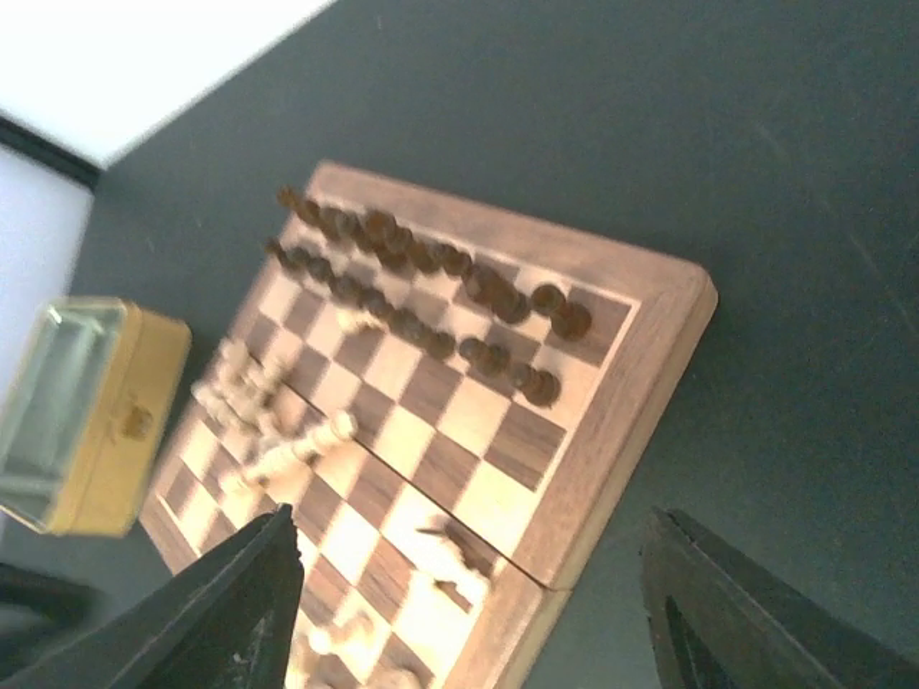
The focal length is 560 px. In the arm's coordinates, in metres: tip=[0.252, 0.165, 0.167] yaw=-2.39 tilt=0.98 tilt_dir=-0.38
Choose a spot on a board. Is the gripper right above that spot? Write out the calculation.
Board: at (527, 477)
Where the gripper would land: (686, 563)
Gap right in the picture ~ -0.054 m
Gap up in the picture ~ 0.034 m
Picture right, in the arm's axes = (cos(yaw), sin(yaw)) = (cos(-2.39), sin(-2.39)) = (-0.731, -0.683)
Picture up, in the arm's axes = (-sin(yaw), cos(yaw)) = (0.683, -0.731)
Move = gap right * picture right + gap up * picture up = -0.054 * (-0.731, -0.683) + 0.034 * (0.683, -0.731) = (0.063, 0.012) m
Target = tip + move = (0.252, 0.165) + (0.063, 0.012) = (0.315, 0.177) m
Distance to move = sqrt(0.063**2 + 0.012**2) = 0.064 m
Lined up (within 0.02 m)? 0.064 >= 0.02, so no
